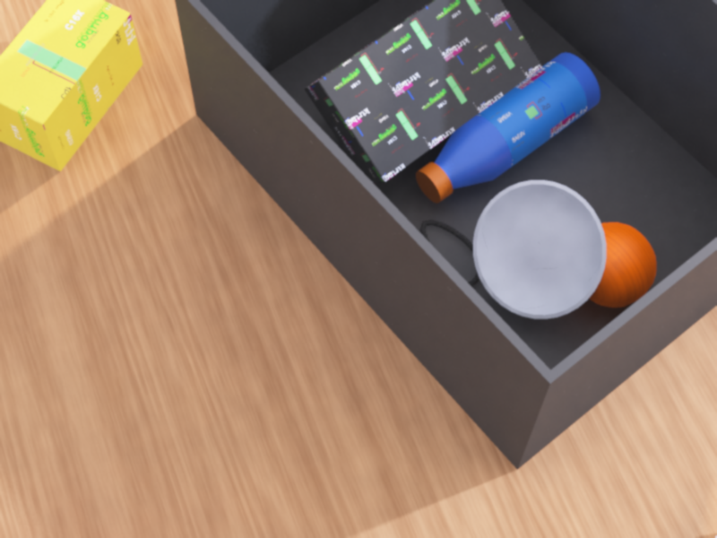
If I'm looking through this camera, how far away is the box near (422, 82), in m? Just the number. 1.004
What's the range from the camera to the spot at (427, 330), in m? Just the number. 0.918
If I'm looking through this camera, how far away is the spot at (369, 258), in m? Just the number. 0.929
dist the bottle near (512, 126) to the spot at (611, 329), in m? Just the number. 0.259
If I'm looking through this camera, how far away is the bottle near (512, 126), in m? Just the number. 1.012
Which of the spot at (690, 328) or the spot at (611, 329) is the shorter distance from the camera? spot at (611, 329)
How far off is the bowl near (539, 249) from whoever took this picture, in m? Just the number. 0.971
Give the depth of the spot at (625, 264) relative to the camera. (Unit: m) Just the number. 0.944
